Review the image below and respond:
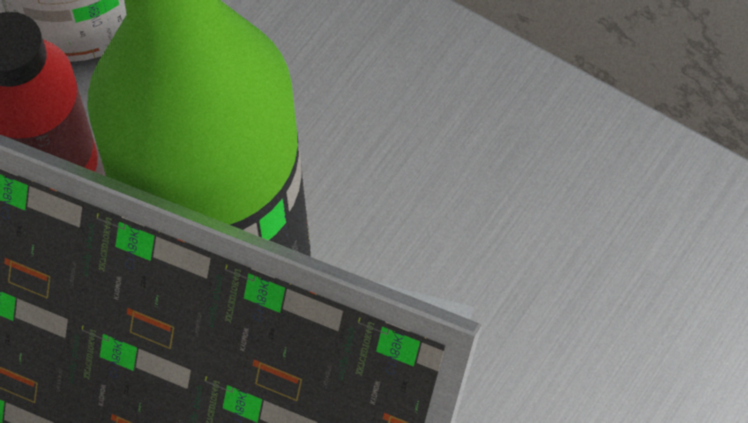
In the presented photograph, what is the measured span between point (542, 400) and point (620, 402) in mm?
34

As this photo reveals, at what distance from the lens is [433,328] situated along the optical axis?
661 mm

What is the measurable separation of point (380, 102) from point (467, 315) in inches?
4.72

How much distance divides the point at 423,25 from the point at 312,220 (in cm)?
12.0

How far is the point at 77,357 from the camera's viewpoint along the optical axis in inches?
28.69

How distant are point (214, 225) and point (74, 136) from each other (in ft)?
0.678

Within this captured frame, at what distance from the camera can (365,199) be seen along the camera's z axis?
0.898 m

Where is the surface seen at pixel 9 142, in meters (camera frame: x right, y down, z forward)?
(-0.133, -0.025, 0.698)

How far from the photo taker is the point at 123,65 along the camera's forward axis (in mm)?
671

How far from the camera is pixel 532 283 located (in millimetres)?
876

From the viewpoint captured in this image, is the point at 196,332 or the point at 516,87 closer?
the point at 196,332

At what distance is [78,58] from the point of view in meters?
0.929

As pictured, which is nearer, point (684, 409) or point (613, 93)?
point (684, 409)

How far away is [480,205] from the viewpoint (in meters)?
0.896

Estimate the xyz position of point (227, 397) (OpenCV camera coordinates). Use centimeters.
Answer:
(-5.4, 6.9, 71.0)

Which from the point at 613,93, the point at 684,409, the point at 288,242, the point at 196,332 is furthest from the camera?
the point at 613,93

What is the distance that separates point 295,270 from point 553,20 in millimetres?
652

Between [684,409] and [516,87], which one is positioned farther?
[516,87]

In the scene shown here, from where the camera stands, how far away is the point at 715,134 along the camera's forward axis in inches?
50.39

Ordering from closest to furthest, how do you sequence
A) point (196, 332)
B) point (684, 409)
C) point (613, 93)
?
point (196, 332)
point (684, 409)
point (613, 93)

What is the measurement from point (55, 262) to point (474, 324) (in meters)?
0.162

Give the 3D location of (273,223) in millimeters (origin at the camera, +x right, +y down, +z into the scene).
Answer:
(-39, 5, 745)

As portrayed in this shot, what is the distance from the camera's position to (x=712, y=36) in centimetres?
119.3
